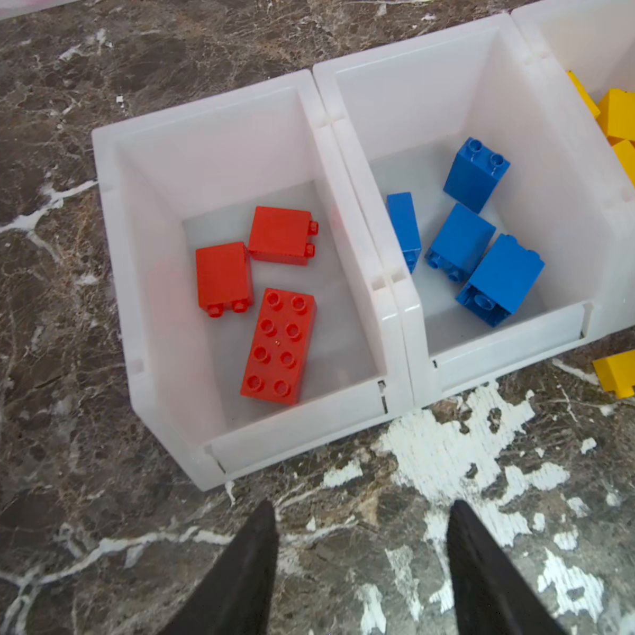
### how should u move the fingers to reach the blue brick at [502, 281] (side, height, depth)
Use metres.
0.086m to the right / 0.010m up / 0.136m forward

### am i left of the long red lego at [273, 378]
nope

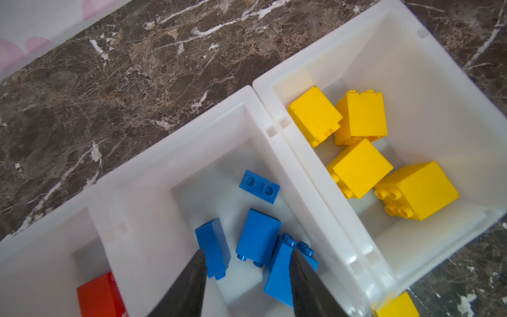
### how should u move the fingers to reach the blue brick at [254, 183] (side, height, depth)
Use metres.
0.007m to the right / 0.004m up / 0.062m forward

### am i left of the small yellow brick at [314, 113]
yep

